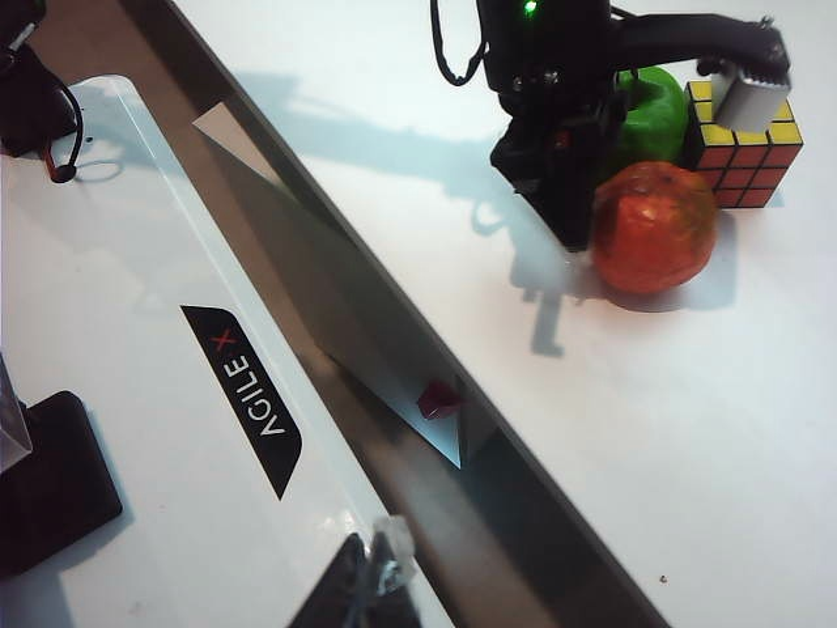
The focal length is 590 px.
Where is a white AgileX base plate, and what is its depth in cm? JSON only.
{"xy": [158, 394], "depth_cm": 36.3}
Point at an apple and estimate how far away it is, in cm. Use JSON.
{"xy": [650, 110], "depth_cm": 35.5}
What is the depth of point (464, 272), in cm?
38.8
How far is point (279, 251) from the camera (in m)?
0.833
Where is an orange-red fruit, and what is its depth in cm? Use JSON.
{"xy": [654, 226], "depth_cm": 32.0}
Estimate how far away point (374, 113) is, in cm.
46.5
